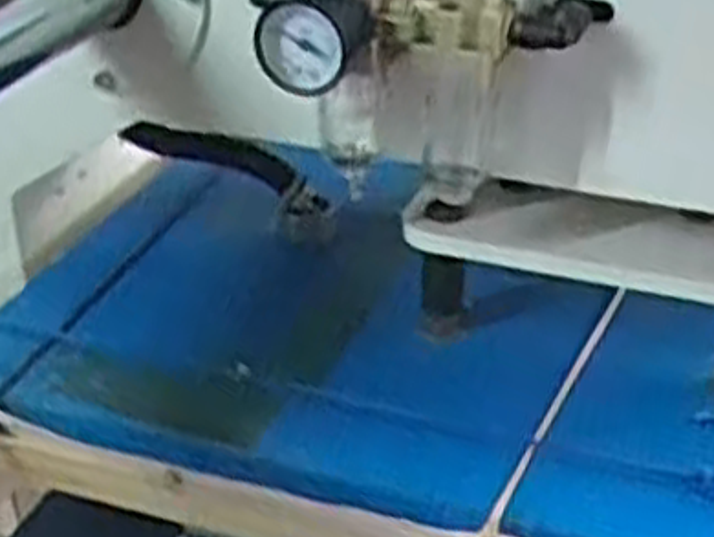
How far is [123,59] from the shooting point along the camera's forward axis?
0.64 metres

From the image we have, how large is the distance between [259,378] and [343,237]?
0.11 meters

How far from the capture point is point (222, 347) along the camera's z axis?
63.5 cm

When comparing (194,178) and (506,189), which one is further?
(194,178)

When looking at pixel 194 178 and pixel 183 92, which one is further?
pixel 194 178

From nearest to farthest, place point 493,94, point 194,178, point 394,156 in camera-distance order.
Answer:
1. point 493,94
2. point 394,156
3. point 194,178

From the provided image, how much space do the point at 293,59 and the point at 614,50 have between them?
14.4 centimetres

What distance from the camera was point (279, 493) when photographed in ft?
1.87

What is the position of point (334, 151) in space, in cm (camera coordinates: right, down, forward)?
(-1.1, -5.5, 59.9)

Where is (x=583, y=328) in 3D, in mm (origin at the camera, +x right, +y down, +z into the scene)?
(107, 29, 596)

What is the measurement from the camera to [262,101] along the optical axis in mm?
620

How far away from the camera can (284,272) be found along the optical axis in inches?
26.78

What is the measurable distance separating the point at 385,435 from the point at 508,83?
0.17m

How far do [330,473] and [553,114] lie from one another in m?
0.18

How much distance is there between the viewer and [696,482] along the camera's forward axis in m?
0.54

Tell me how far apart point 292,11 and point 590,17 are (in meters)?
0.12

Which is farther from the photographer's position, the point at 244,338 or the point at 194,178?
the point at 194,178

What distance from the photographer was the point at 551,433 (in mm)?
567

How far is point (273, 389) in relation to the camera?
0.61m

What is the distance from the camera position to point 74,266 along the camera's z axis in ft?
2.28

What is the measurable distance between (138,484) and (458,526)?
16.2 cm

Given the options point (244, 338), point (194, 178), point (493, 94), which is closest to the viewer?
point (493, 94)

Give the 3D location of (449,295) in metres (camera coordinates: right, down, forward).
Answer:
(0.046, 0.014, 0.628)
